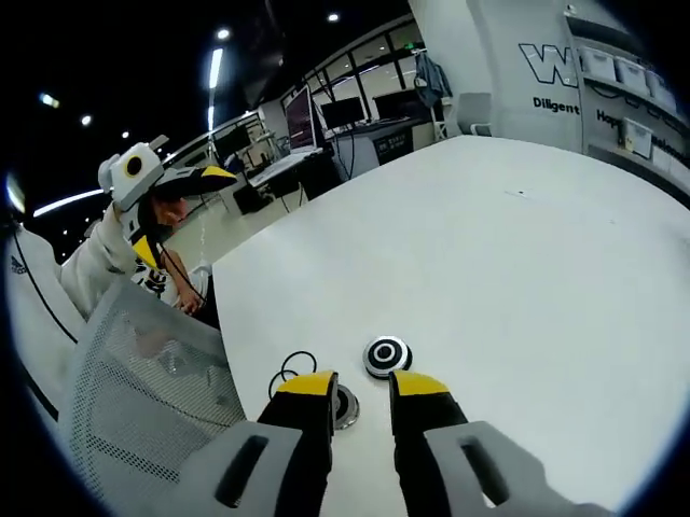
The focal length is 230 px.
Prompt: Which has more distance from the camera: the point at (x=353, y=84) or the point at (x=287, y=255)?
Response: the point at (x=353, y=84)

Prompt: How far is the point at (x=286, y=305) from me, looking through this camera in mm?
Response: approx. 316 mm

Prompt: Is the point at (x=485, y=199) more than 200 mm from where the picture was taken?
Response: yes

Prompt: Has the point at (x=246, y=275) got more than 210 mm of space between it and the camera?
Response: yes

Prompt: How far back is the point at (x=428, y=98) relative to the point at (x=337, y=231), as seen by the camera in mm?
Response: approx. 1358 mm

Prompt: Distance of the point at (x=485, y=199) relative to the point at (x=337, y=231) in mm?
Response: approx. 304 mm

